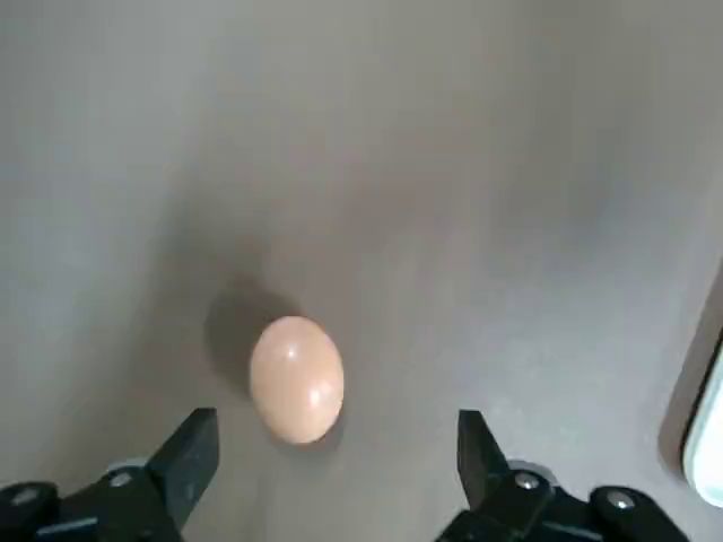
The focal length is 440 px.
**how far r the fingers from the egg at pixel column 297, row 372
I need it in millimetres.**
About 27 millimetres

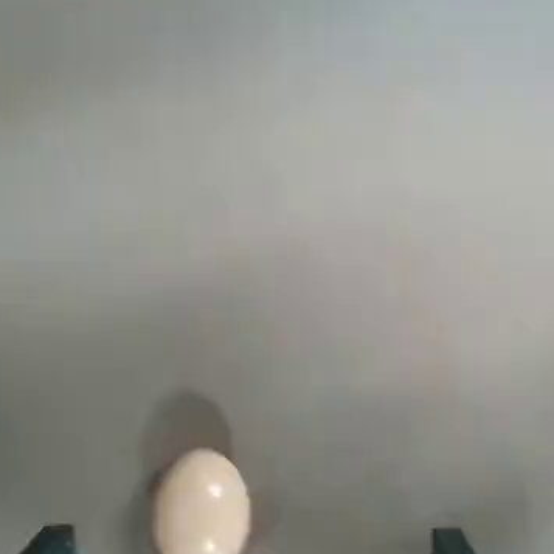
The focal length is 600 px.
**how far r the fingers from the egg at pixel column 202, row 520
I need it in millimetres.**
About 99 millimetres

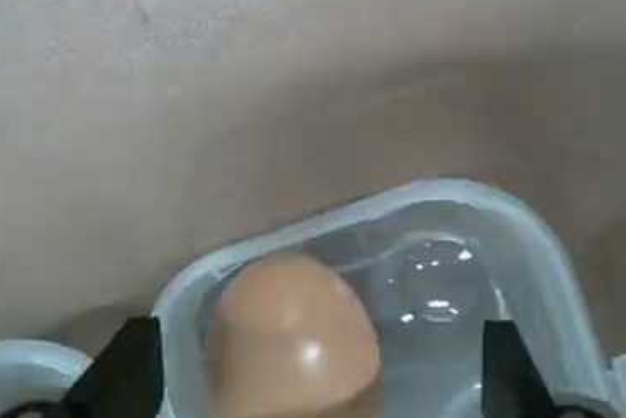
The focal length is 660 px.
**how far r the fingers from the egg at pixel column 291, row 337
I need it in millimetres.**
About 13 millimetres

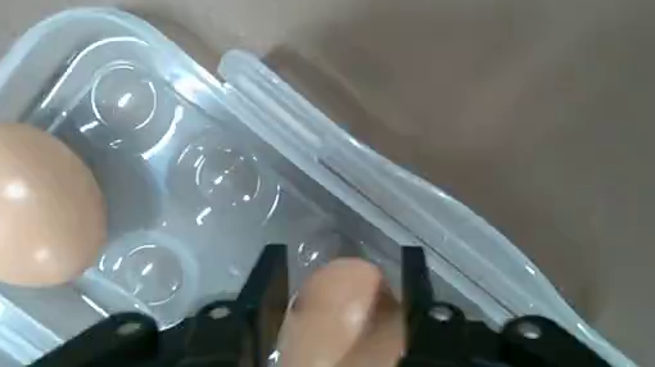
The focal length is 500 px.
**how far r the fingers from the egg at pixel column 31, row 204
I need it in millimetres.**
About 96 millimetres

